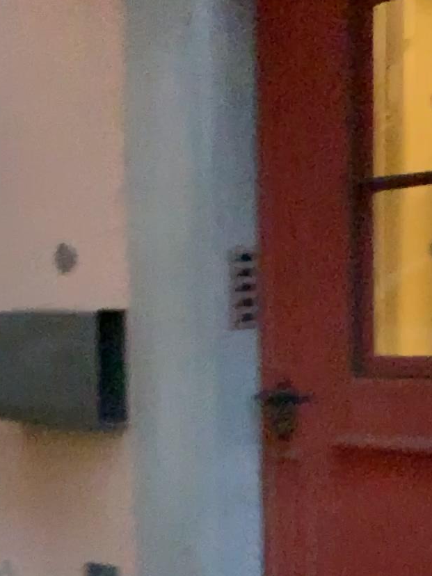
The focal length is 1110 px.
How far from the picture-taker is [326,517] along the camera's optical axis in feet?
8.36

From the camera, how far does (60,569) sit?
9.38ft

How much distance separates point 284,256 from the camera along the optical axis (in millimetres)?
2632

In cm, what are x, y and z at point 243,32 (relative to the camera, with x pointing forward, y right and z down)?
(268, 6, -59)

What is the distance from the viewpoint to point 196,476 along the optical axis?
2541mm

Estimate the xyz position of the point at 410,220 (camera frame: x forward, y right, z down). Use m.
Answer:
(3.82, 0.65, -0.23)

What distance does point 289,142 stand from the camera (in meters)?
2.62

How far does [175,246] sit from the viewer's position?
8.45 ft

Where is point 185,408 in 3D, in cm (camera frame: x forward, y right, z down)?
(256, -7, 28)

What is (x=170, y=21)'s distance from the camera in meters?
2.59

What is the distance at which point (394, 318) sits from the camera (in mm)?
3766

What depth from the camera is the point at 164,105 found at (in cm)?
260
